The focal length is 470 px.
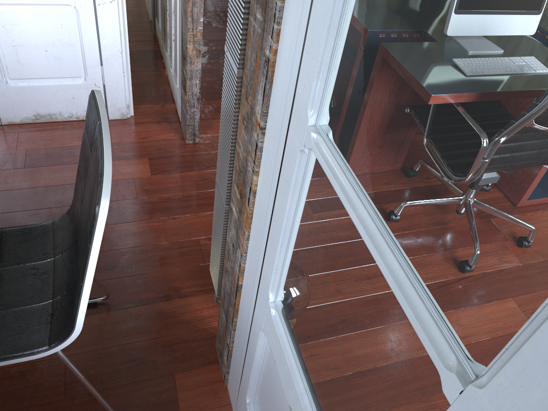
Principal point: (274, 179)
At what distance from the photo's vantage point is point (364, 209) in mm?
579

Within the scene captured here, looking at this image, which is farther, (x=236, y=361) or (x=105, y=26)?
(x=105, y=26)

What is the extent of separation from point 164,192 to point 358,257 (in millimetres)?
1730

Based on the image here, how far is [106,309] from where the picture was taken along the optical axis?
1733mm

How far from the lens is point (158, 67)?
3079mm

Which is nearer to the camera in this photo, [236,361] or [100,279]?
[236,361]

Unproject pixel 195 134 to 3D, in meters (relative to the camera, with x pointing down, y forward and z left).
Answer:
(-0.23, 2.50, 0.41)

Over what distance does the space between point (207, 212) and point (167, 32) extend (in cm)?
128

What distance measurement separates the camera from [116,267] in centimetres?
188

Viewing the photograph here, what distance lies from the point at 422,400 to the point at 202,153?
207 cm

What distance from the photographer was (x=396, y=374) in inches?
21.9

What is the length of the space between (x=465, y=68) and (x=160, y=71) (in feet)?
9.37

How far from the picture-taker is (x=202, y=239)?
2.04 m

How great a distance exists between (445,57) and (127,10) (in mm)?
3682

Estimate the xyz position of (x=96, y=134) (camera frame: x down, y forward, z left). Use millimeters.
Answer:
(-99, 1058, 396)

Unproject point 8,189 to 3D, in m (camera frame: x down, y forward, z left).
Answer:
(0.05, 2.11, 1.18)

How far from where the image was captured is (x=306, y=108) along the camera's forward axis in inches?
27.4

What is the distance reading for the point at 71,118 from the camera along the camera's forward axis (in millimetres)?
2523

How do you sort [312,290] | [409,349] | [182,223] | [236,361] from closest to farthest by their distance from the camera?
[409,349], [312,290], [236,361], [182,223]

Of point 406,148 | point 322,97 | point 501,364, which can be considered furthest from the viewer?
point 322,97

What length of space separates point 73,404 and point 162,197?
955 mm

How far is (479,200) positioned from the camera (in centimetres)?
40

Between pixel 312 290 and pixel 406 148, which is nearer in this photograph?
pixel 406 148
